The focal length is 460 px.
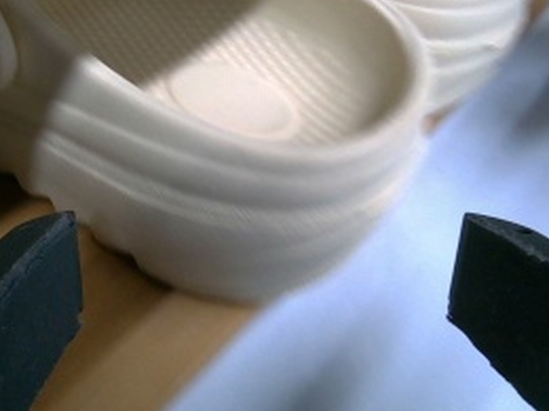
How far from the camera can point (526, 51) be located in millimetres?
234

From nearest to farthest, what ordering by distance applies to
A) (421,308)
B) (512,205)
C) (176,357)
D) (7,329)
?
(7,329) < (176,357) < (421,308) < (512,205)

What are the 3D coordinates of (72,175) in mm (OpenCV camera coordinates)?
(-55, -8, 120)

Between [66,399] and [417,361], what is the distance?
0.320 ft

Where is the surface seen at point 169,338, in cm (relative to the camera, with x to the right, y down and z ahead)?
(-2.9, 3.7, 12.6)

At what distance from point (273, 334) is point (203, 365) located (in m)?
0.022

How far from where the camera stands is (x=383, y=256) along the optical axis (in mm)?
157

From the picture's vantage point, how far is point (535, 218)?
0.175 m

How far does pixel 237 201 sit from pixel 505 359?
0.065 m

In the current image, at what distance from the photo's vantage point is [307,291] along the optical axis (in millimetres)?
145

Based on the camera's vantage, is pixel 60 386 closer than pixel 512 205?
Yes

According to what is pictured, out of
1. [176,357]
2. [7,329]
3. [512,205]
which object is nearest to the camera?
[7,329]

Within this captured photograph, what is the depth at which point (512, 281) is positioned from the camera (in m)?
0.083

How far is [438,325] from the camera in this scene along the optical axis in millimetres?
146

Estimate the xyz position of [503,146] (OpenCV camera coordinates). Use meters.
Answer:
(0.091, -0.024, 0.194)

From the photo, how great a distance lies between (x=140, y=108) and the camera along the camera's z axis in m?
0.105

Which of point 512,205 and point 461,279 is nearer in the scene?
point 461,279

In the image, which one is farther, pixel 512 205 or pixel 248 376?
pixel 512 205

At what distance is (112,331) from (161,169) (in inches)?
1.91

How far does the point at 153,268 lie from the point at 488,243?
0.086 metres

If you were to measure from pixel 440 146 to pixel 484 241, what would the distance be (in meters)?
0.108

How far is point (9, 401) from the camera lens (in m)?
0.065

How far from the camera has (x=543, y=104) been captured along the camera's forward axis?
0.700 feet
